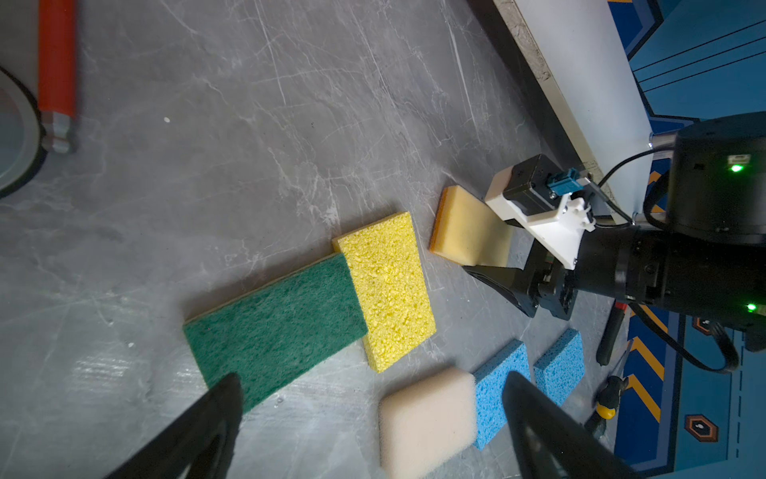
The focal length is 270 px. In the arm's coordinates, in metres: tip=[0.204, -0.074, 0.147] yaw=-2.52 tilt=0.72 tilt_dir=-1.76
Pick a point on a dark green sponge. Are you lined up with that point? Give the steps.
Dark green sponge: pixel (273, 322)
Where the gripper would land if lowered vertically: (288, 312)
Gap right in the image ≈ -0.011 m
Gap up in the image ≈ -0.005 m
Image right, in the arm's axes = (cos(yaw), sin(yaw)) = (cos(-2.52), sin(-2.52)) = (-0.813, -0.582)
Image up, in the arm's axes = (-sin(yaw), cos(yaw)) = (0.582, -0.813)
Move = gap right × image right + gap up × image up = -0.011 × (-0.813, -0.582) + (-0.005) × (0.582, -0.813) = (0.006, 0.010) m
New position = tip + move = (0.204, -0.074) + (0.006, 0.010) = (0.210, -0.064) m
Distance to move = √(0.006² + 0.010²) = 0.012 m
Lined up (within 0.02 m)? 0.012 < 0.02, so yes
